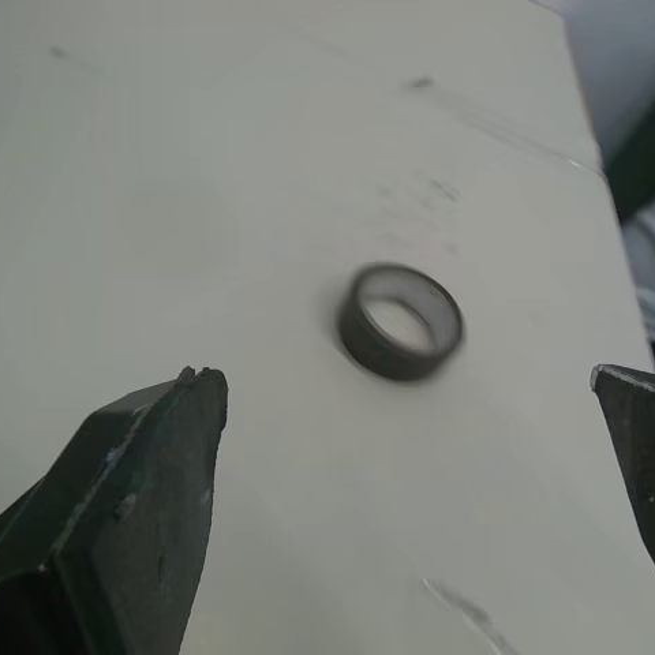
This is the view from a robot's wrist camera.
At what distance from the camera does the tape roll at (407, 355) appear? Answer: Approximately 20.4 centimetres.
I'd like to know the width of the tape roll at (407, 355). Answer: That'd be about 4.8 centimetres.
